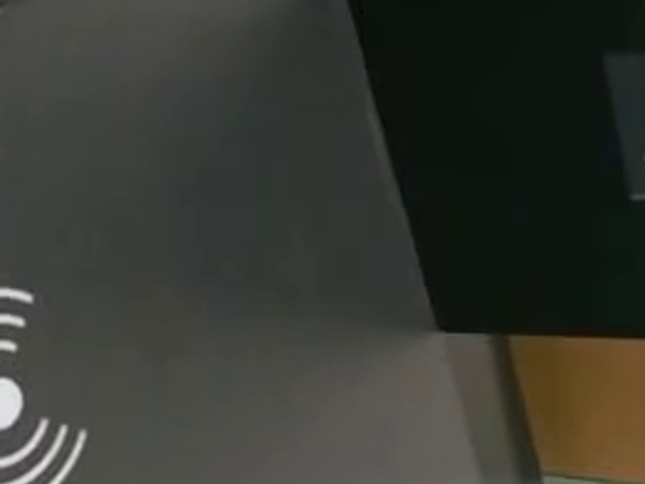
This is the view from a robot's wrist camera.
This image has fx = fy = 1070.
between pixel (x=574, y=149) and pixel (x=65, y=112) which is further from camera
Reply in plain English.
Answer:
pixel (x=574, y=149)
Which has the larger depth value, pixel (x=8, y=411) or pixel (x=609, y=228)? Reply in plain English.
Answer:
Pixel (x=609, y=228).
Which is the more distant of pixel (x=58, y=258) and pixel (x=522, y=265)? Reply in plain English.
Answer:
Pixel (x=522, y=265) is further.
At what distance from the camera does pixel (x=107, y=307) appear? Round it. Reply in plain English.
Answer:
Roughly 29cm from the viewpoint.
what's the real distance pixel (x=107, y=307) to pixel (x=58, y=258)
Round it. Reply in plain English.
Answer:
roughly 2cm
